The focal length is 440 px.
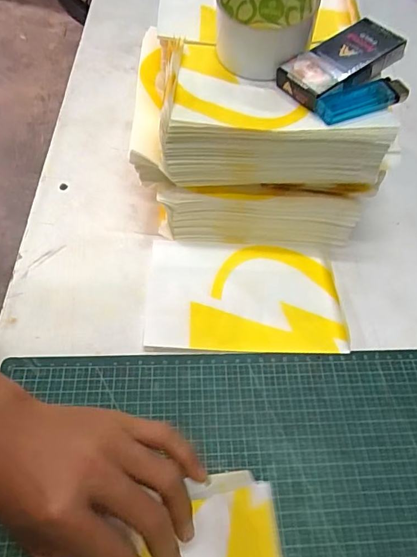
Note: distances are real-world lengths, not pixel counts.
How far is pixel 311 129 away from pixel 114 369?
0.801 feet

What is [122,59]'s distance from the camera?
616 mm

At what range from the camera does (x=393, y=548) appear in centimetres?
29.7

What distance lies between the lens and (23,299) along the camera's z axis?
39.0 cm

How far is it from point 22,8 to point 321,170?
2.333 meters

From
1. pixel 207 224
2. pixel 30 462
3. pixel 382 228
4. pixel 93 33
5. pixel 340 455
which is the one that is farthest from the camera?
pixel 93 33

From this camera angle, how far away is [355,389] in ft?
1.181

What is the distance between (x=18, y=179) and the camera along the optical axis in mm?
1370

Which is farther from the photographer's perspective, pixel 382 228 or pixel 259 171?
pixel 382 228

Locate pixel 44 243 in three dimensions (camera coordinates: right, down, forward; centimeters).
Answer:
(-15.9, -3.4, 42.5)

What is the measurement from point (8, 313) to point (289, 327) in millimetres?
246

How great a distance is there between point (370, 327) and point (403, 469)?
0.120 metres

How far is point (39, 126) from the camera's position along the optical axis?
1.542 m

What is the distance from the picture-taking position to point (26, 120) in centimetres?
158.6

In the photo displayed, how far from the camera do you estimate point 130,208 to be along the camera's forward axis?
1.509ft

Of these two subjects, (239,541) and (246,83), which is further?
(246,83)

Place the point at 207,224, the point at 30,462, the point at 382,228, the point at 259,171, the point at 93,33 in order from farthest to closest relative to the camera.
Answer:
the point at 93,33, the point at 382,228, the point at 207,224, the point at 259,171, the point at 30,462

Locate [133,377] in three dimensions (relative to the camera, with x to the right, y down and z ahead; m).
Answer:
(-0.060, 0.079, 0.351)

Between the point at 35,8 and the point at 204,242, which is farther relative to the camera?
the point at 35,8

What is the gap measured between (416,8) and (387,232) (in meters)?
0.614

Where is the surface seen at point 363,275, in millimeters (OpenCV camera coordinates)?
(154, -2, 435)

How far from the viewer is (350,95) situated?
1.138 feet

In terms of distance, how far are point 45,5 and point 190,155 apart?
7.290ft
